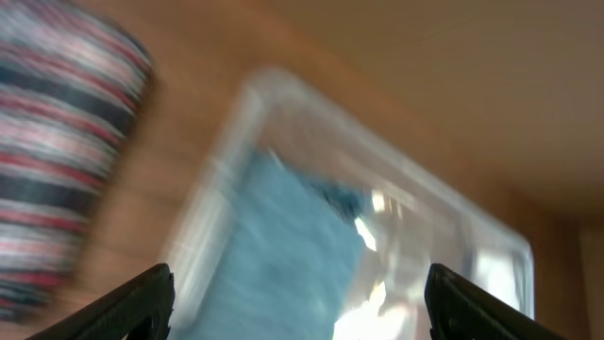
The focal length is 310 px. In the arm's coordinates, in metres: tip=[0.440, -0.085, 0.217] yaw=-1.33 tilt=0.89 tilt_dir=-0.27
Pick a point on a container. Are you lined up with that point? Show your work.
Container: pixel (425, 227)
Spot straight below the gripper: (173, 265)
Gap right in the image ≈ 0.363 m
Gap up in the image ≈ 0.058 m
Image right, in the arm's axes = (cos(yaw), sin(yaw)) = (cos(-1.33), sin(-1.33)) = (0.238, -0.971)
Image up, in the arm's axes = (-sin(yaw), cos(yaw)) = (0.971, 0.238)
Move = gap right · image right + gap up · image up = 0.363 · (0.238, -0.971) + 0.058 · (0.971, 0.238) = (0.143, -0.339) m
Goal = tip + move = (0.440, -0.085) + (0.143, -0.339) = (0.583, -0.424) m
Length of the move = √(0.143² + (-0.339)²) = 0.368 m
Lined up (within 0.02 m)? 0.368 ≥ 0.02, so no
